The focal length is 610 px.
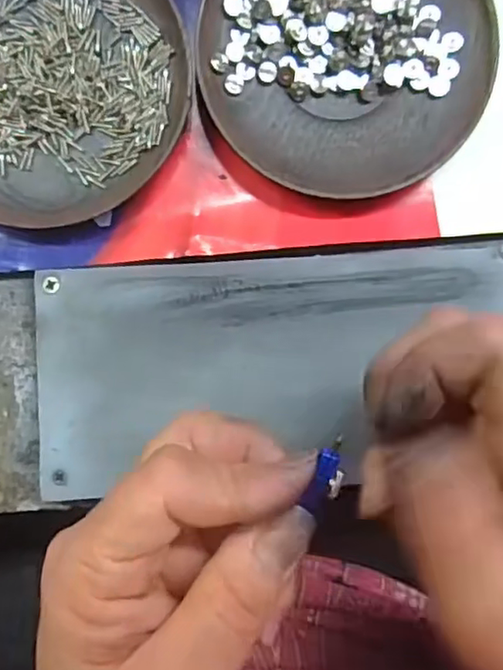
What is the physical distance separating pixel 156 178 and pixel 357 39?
97mm

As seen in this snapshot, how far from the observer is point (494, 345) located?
0.165m

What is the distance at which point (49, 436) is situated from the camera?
245 mm

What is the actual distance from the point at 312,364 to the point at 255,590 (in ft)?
0.334

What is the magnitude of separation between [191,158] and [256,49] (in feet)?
0.162

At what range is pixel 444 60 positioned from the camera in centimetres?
24.6

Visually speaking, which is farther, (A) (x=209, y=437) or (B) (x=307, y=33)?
(B) (x=307, y=33)

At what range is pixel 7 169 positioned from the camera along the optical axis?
240 mm

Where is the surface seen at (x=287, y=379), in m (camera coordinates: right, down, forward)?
(0.014, 0.018, 0.250)

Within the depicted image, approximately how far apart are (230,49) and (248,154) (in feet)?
0.147

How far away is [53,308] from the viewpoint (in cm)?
24.3

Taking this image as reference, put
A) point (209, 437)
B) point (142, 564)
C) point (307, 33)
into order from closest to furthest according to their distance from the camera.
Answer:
point (142, 564), point (209, 437), point (307, 33)

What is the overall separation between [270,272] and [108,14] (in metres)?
0.123

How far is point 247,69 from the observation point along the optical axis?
242mm

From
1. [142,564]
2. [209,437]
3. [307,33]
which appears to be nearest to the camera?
[142,564]

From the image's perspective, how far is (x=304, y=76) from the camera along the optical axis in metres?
0.248

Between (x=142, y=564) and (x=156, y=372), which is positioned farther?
(x=156, y=372)

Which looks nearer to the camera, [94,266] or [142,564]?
[142,564]

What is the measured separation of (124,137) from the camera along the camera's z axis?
24.0cm

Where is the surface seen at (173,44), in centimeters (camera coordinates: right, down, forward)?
(-3.1, -11.5, 23.7)

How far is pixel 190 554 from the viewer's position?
0.632ft

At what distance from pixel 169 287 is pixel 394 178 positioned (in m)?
0.099

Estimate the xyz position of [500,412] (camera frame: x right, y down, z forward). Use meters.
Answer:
(0.064, 0.020, 0.165)
